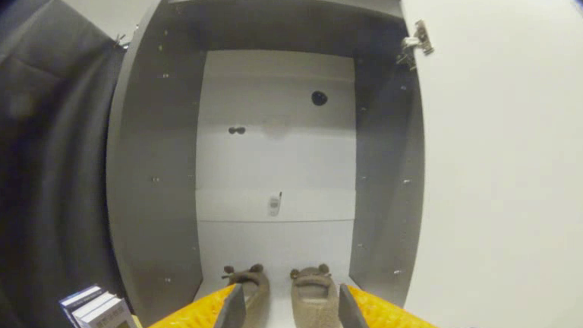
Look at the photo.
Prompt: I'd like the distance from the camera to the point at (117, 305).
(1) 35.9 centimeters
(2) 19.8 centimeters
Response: (1)

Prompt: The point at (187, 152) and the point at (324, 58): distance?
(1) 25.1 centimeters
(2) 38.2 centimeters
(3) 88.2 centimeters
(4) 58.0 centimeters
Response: (2)

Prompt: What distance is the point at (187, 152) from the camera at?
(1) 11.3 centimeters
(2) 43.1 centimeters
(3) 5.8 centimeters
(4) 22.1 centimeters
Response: (2)

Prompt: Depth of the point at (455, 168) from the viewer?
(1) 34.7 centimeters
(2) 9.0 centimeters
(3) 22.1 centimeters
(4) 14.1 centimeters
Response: (3)

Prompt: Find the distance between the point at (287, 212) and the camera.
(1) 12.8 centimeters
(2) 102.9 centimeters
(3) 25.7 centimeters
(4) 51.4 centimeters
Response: (4)

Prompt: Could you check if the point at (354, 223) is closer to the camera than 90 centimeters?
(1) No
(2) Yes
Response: (2)

